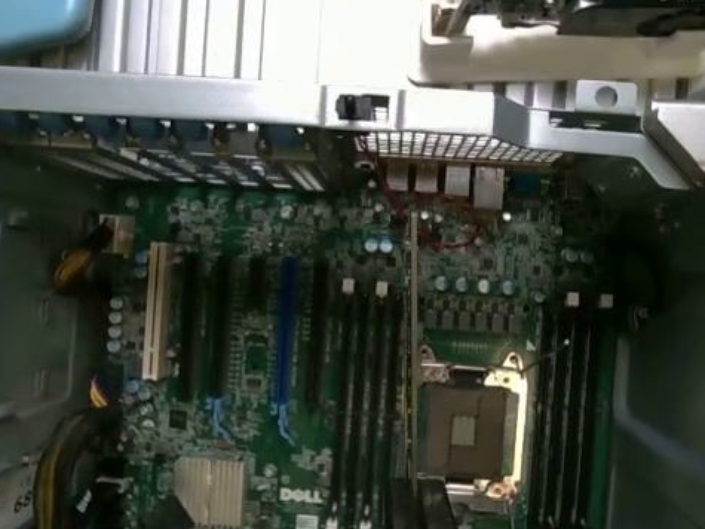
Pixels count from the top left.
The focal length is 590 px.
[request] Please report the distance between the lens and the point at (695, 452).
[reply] ~26.1 cm
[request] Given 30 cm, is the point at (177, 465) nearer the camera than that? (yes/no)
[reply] No
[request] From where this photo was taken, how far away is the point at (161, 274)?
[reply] ~37.0 cm
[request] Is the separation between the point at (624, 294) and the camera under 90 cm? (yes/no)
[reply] Yes
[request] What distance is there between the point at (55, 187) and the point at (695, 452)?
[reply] ~35.5 cm
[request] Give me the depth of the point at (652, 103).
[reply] ~22.5 cm
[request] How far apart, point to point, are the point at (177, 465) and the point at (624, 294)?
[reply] ~30.4 cm
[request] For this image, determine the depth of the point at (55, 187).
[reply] ~33.0 cm
